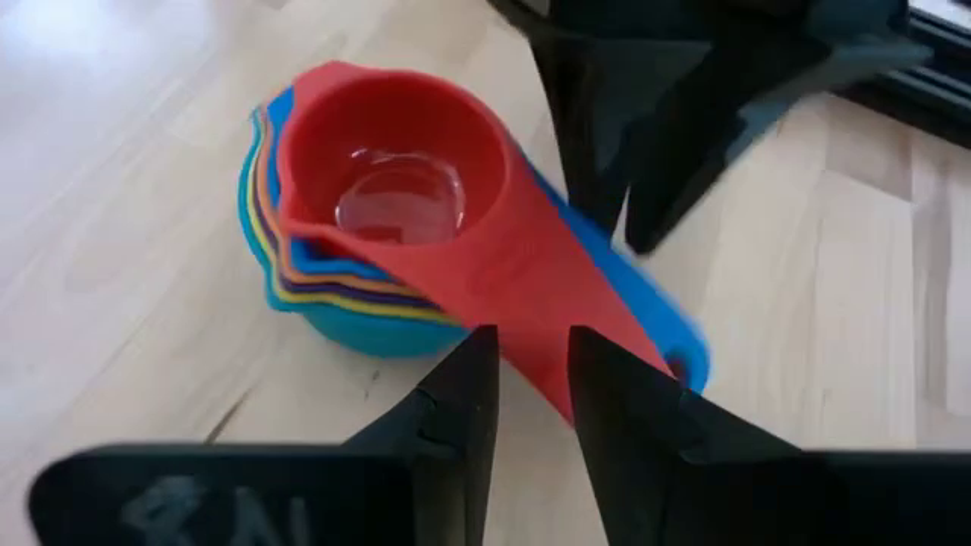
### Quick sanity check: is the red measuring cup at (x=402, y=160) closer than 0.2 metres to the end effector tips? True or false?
true

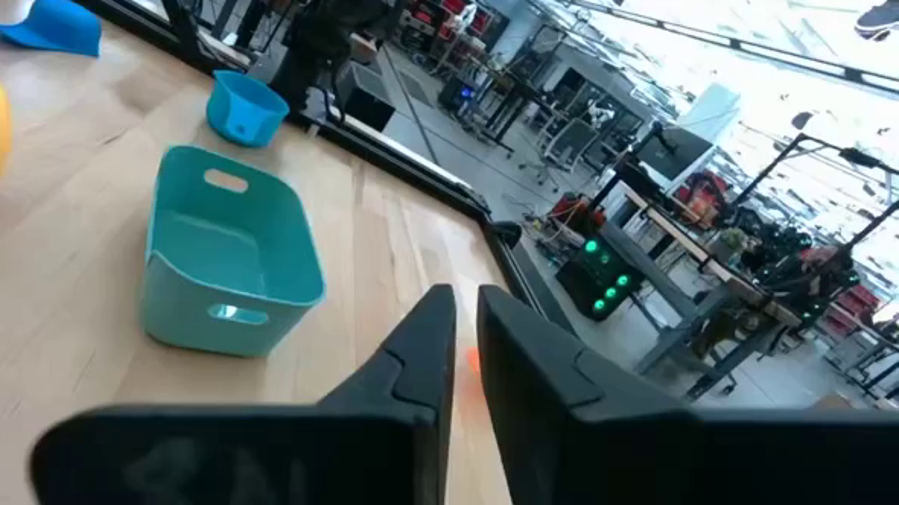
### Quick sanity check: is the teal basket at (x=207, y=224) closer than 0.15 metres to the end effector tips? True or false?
false

